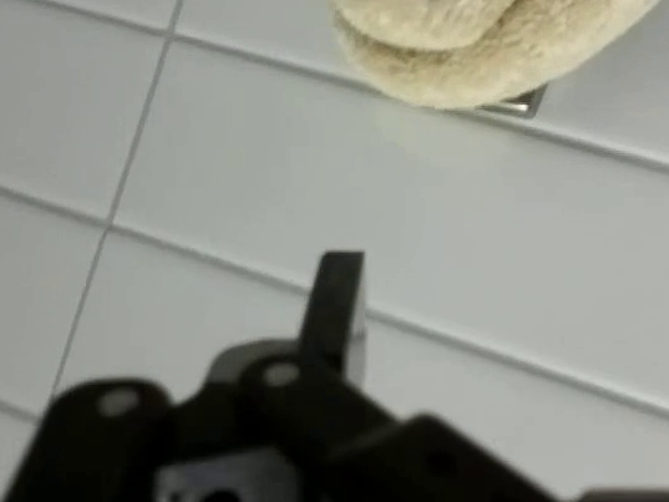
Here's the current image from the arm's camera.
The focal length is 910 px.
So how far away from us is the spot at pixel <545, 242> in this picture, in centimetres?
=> Around 29.6 cm.
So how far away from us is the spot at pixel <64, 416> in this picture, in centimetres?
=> Around 10.9 cm.
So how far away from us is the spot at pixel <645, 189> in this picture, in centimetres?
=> Around 28.5 cm.
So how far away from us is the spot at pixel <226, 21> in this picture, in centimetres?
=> Around 33.8 cm.
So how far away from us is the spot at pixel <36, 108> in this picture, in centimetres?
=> Around 36.5 cm.
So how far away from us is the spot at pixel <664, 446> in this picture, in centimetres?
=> Around 28.0 cm.
